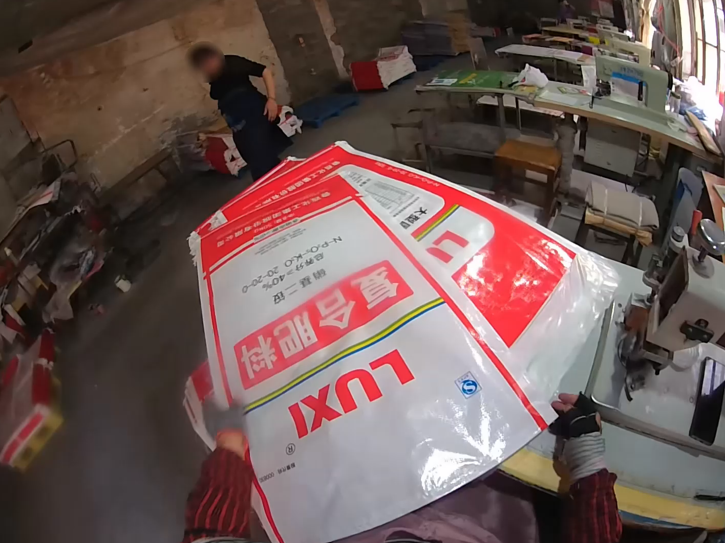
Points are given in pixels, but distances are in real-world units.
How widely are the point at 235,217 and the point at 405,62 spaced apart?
492.3 cm

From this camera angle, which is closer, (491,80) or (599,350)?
(599,350)

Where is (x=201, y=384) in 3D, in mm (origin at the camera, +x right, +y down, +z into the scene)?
(-691, 500, 1171)

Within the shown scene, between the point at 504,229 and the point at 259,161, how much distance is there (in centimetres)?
203.8

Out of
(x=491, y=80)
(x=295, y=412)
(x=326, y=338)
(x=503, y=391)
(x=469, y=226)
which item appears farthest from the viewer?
(x=491, y=80)

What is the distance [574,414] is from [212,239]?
104.8 centimetres

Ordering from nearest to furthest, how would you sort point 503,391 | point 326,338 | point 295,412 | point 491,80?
point 503,391
point 295,412
point 326,338
point 491,80

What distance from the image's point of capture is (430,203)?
80.6 cm

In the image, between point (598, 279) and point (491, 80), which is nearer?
point (598, 279)

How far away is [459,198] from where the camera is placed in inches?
31.43

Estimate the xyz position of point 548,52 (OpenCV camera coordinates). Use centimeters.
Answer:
(198.4, -224.1, 223.8)

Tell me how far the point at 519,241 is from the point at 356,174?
1.907 ft

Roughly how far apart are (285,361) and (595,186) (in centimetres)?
136.0

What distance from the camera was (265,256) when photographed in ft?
2.554

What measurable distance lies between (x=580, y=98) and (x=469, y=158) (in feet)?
3.367

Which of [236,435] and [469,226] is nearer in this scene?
[236,435]

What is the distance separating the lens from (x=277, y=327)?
25.27 inches

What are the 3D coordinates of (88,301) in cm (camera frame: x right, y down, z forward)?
(-256.6, 32.5, 211.2)

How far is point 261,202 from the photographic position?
1.023m

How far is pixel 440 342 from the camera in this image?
1.728 feet

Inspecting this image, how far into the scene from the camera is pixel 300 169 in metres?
1.150

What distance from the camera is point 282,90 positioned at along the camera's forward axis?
394.9 centimetres

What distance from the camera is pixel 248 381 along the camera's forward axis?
58.5 centimetres
